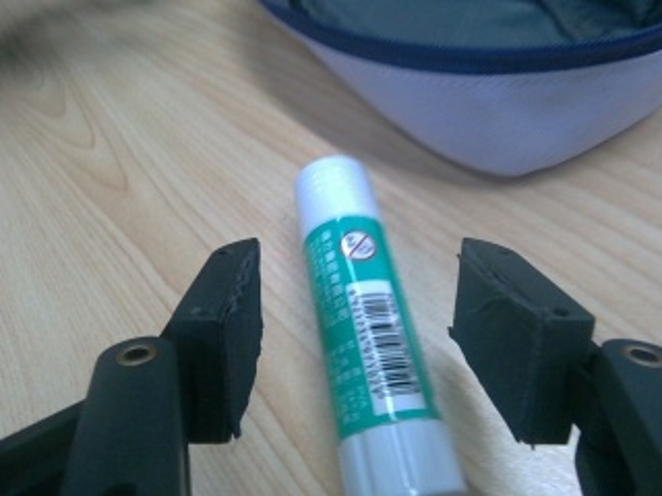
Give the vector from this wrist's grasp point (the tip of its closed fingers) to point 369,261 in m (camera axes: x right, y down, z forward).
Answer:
(0.004, -0.003, 0.007)

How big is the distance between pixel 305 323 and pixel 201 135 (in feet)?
0.352

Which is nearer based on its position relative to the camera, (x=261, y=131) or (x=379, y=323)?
(x=379, y=323)

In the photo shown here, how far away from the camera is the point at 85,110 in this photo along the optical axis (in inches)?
8.81

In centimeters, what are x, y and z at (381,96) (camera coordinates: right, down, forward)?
(1.8, -5.3, 15.7)

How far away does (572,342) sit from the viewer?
69 mm

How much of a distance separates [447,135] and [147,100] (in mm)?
153

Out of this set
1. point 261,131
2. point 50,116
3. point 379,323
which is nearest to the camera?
point 379,323

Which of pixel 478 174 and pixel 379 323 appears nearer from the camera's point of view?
pixel 379 323

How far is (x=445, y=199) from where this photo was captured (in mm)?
157

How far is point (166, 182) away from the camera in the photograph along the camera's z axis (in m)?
0.183

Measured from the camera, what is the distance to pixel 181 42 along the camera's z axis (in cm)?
25.0

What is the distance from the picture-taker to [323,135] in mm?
186

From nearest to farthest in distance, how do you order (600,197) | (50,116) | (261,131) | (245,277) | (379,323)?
(245,277)
(379,323)
(600,197)
(261,131)
(50,116)

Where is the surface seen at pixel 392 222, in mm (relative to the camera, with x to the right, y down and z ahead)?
(21, -9, 155)

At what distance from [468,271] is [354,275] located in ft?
0.114

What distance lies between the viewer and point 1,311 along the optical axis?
0.157 m

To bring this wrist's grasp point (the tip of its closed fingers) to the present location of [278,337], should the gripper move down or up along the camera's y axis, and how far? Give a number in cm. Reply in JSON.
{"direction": "down", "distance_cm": 2.1}

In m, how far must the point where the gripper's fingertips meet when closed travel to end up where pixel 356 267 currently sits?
0.006

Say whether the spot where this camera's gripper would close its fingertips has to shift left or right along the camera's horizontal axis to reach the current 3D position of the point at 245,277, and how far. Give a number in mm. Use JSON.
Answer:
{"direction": "left", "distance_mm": 23}

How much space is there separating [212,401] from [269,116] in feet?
0.499

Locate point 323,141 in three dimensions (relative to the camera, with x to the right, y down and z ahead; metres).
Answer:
(-0.003, -0.043, 0.184)

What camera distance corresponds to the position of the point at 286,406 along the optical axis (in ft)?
0.404

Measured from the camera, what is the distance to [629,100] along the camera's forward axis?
0.139 meters

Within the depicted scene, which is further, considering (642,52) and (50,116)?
(50,116)

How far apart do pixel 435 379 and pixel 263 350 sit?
5.0 centimetres

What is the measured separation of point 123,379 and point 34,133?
213 millimetres
